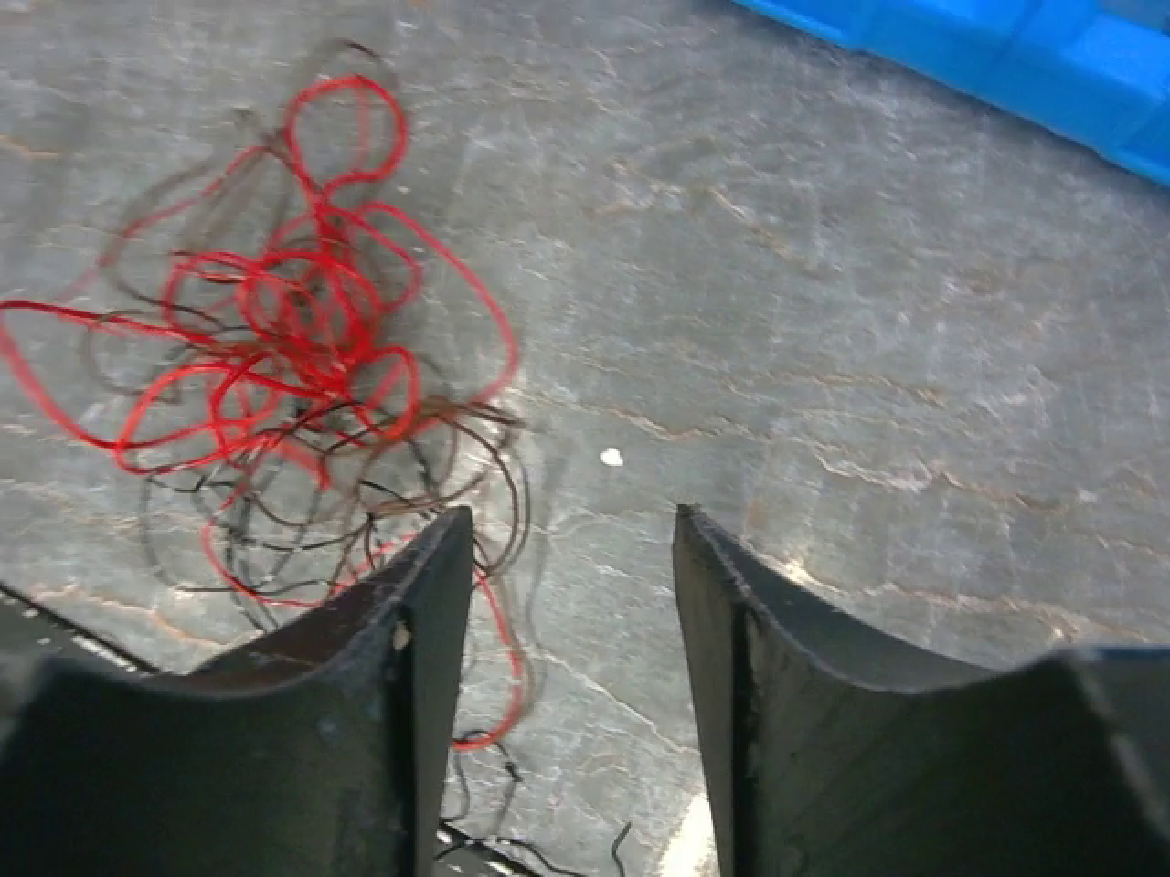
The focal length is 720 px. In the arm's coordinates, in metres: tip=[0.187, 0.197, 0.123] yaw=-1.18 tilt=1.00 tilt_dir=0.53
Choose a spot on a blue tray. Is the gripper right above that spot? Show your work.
Blue tray: at (1079, 68)
Where the gripper would land: (638, 521)
Gap right in the picture ≈ 0.129 m
Gap up in the picture ≈ 0.122 m
Picture right, in the arm's axes = (cos(yaw), sin(yaw)) = (cos(-1.18), sin(-1.18)) = (0.381, -0.925)
Picture up, in the arm's axes = (-sin(yaw), cos(yaw)) = (0.925, 0.381)
Move = gap right · picture right + gap up · picture up = 0.129 · (0.381, -0.925) + 0.122 · (0.925, 0.381) = (0.162, -0.073) m
New position = tip + move = (0.187, 0.197) + (0.162, -0.073) = (0.349, 0.124) m
Length of the move = √(0.162² + (-0.073)²) = 0.178 m
Lined up (within 0.02 m)? 0.178 ≥ 0.02, so no
